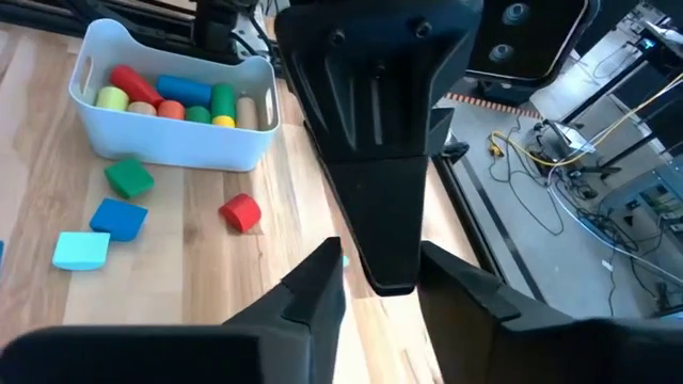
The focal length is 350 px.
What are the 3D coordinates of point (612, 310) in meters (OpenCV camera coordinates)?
(1.609, 0.707, 2.074)

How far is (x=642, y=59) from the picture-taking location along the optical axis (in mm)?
2544

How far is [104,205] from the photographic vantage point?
317mm

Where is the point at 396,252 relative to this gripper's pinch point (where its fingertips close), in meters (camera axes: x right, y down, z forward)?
(0.003, -0.003, -0.015)

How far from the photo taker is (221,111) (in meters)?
0.43

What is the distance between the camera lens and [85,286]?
29.4 centimetres

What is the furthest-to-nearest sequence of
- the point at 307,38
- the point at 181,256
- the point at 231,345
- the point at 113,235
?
the point at 181,256 → the point at 113,235 → the point at 307,38 → the point at 231,345

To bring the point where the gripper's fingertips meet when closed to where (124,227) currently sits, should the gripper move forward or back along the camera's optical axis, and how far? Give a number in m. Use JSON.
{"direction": "forward", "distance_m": 0.208}

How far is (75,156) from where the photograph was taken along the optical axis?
35.2 centimetres

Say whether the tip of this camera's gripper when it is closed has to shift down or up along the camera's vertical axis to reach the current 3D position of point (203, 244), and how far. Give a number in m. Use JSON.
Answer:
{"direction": "down", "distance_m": 0.034}

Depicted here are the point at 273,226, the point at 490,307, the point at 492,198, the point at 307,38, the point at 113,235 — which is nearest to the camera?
the point at 490,307

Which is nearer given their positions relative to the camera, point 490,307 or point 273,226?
point 490,307

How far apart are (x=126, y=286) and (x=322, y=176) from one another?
0.872ft

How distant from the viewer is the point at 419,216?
96mm

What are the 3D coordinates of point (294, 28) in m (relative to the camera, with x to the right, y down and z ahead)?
(-0.014, -0.046, 0.096)

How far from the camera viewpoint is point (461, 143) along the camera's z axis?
2.110 feet

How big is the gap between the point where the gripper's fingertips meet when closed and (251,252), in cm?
29.3

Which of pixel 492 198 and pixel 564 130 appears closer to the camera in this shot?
pixel 492 198

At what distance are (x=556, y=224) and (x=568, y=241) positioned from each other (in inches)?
5.19

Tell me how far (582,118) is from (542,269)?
192.2 cm

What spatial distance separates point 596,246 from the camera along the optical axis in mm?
2401

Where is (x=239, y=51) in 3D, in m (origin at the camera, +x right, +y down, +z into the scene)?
(-0.162, -0.218, 0.528)

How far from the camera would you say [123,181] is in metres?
0.34

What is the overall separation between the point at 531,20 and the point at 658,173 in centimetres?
310.1

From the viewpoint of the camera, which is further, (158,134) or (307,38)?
(158,134)

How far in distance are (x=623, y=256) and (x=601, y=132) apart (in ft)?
3.67

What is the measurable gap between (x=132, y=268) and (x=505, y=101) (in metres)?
3.43
